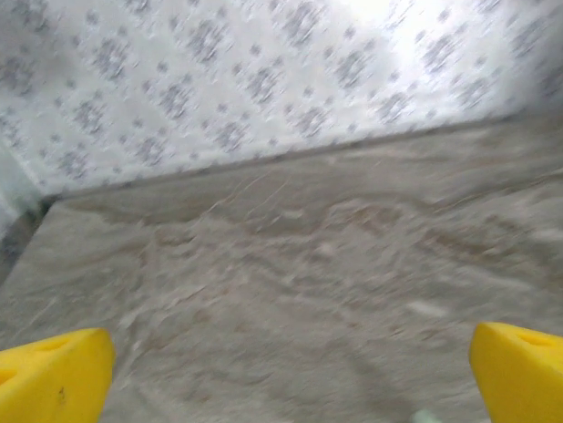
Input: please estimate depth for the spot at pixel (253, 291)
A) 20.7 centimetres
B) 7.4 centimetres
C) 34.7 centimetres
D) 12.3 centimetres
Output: C) 34.7 centimetres
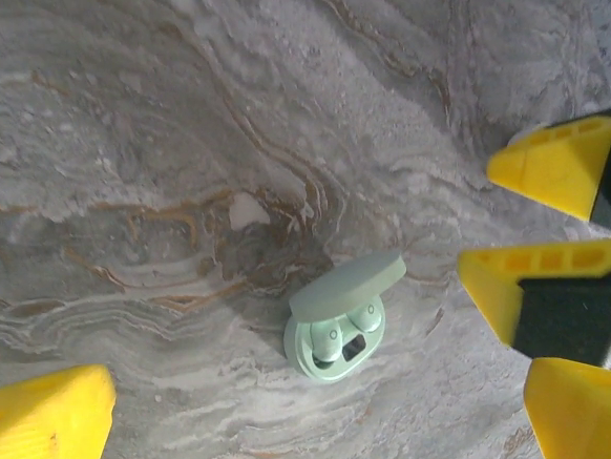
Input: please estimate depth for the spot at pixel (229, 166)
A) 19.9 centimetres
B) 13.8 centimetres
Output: A) 19.9 centimetres
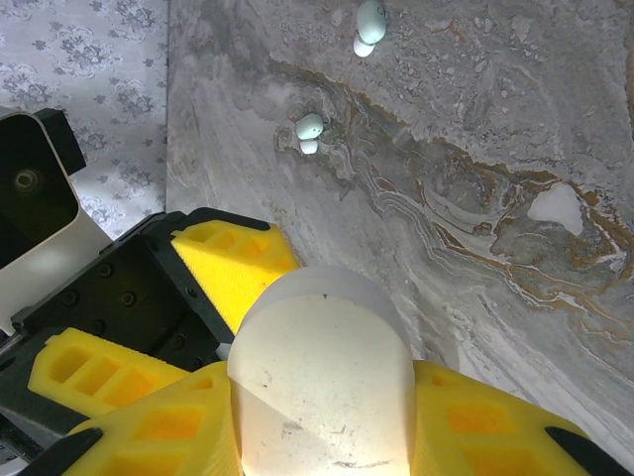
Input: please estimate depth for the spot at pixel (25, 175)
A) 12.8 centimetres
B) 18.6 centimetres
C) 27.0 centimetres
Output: A) 12.8 centimetres
